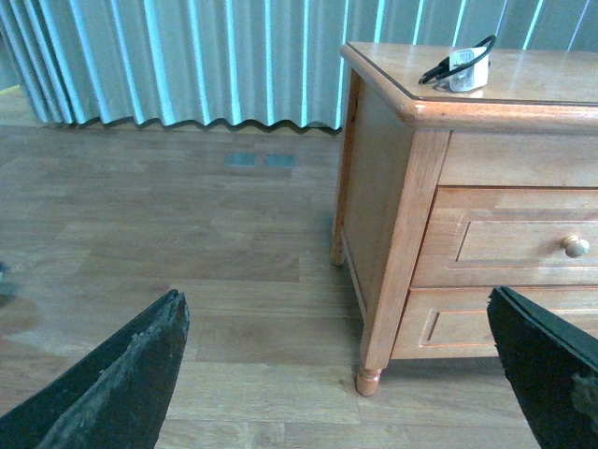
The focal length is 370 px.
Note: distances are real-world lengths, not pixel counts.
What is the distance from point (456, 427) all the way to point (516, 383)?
64.9 centimetres

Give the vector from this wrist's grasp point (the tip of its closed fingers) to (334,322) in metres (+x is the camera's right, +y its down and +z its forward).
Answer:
(0.069, 0.187, 0.724)

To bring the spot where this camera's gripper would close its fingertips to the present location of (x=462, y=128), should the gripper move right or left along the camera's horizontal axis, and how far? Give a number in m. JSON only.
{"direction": "right", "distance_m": 0.151}

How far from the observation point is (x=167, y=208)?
1266mm

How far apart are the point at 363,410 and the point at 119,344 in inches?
26.04

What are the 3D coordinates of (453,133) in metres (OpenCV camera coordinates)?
(0.155, -0.097, 0.373)

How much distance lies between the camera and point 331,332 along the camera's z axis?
31.54 inches

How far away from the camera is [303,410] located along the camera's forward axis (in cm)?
64.8

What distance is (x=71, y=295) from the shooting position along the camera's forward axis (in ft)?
2.92

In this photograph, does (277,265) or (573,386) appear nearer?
(573,386)

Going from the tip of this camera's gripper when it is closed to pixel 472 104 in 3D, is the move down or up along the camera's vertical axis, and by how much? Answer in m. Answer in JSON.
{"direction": "up", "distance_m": 0.137}

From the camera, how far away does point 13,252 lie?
1.03 m

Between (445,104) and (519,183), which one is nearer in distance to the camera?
(445,104)

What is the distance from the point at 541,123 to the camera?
0.36 metres

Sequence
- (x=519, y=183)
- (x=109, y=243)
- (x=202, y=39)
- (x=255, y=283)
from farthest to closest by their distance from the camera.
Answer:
(x=202, y=39), (x=109, y=243), (x=255, y=283), (x=519, y=183)

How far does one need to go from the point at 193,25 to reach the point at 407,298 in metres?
1.69

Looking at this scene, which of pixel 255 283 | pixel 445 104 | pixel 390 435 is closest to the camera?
pixel 445 104

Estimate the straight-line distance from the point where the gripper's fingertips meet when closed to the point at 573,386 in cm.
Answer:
5.4

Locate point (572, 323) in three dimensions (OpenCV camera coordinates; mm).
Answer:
(412, 141, 556)

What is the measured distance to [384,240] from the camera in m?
0.47

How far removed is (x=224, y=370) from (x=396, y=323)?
36.3cm

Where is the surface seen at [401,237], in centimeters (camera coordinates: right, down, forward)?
(12.3, 0.9, 44.7)

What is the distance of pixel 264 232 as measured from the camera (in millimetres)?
1147

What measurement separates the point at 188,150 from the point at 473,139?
1.56 meters

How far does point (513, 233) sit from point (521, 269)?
68 mm

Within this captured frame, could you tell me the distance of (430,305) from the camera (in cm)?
52.0

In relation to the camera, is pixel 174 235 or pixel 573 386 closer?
pixel 573 386
